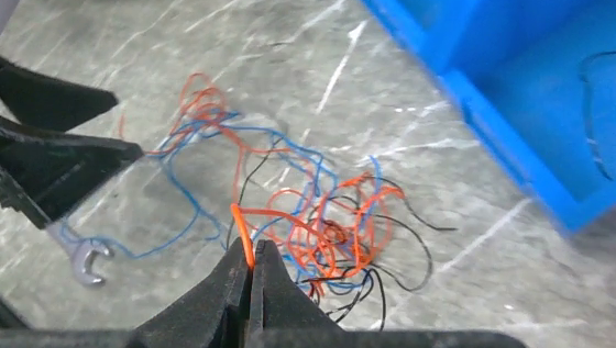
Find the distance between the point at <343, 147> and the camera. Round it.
About 17 in from the camera.
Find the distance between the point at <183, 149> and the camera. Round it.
About 19 in from the camera.
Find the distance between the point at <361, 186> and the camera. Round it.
About 16 in from the camera.
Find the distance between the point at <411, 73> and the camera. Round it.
About 17 in from the camera.
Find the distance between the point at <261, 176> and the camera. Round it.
About 18 in from the camera.
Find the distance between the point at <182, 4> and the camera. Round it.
About 21 in from the camera.
